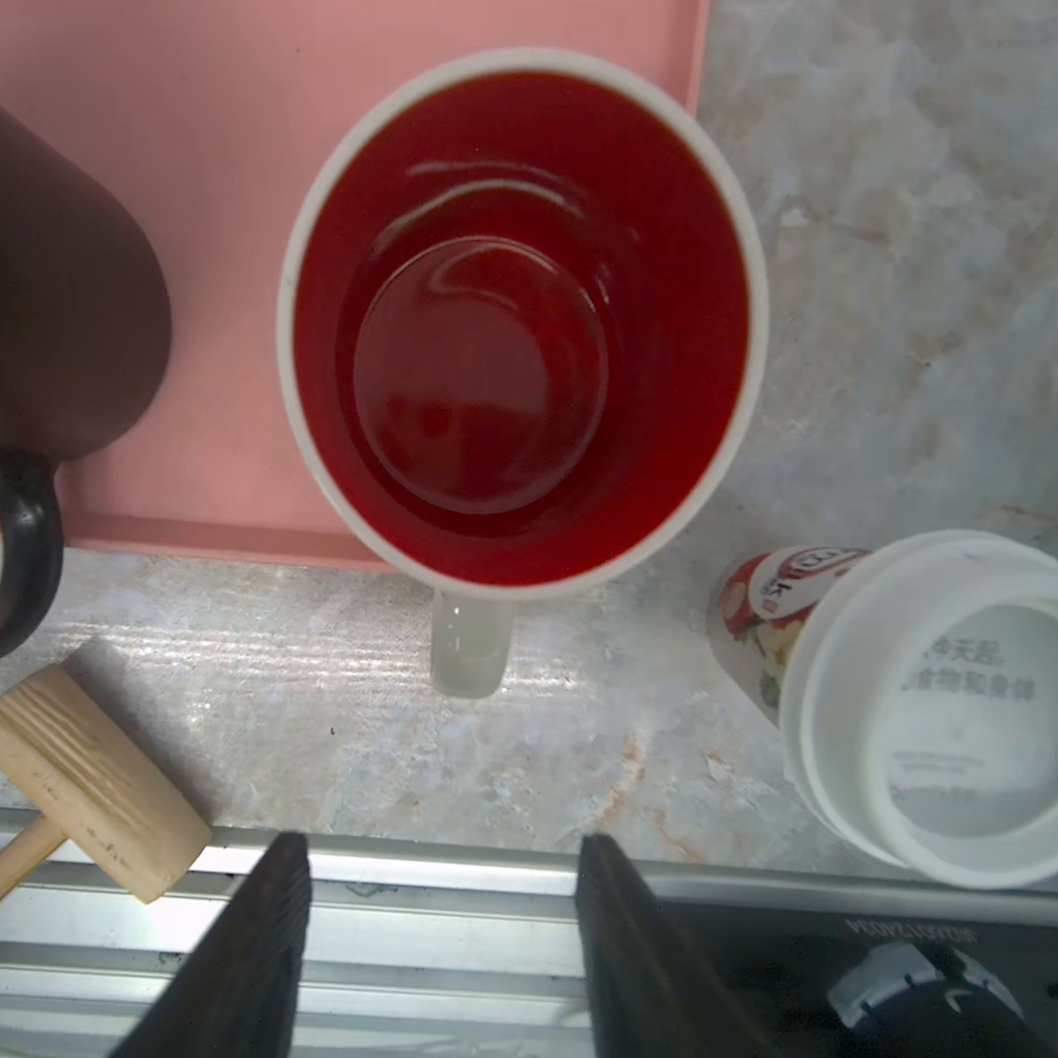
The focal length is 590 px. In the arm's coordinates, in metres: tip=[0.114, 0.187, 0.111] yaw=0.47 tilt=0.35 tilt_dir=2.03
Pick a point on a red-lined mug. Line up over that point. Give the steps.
Red-lined mug: pixel (525, 295)
Spot straight below the gripper: (435, 652)
Error right in the image: about 0.026 m
Error up in the image: about 0.104 m
Image right, in the arm's axes = (cos(yaw), sin(yaw)) = (cos(0.47), sin(0.47)) = (0.892, 0.453)
Image up, in the arm's axes = (-sin(yaw), cos(yaw)) = (-0.453, 0.892)
Move = error right * image right + error up * image up = 0.026 * (0.892, 0.453) + 0.104 * (-0.453, 0.892) = (-0.024, 0.105) m
New position = tip + move = (0.114, 0.187) + (-0.024, 0.105) = (0.090, 0.292) m
Distance to move = sqrt((-0.024)^2 + 0.105^2) = 0.108 m
Lined up already (within 0.02 m)? 0.108 >= 0.02, so no
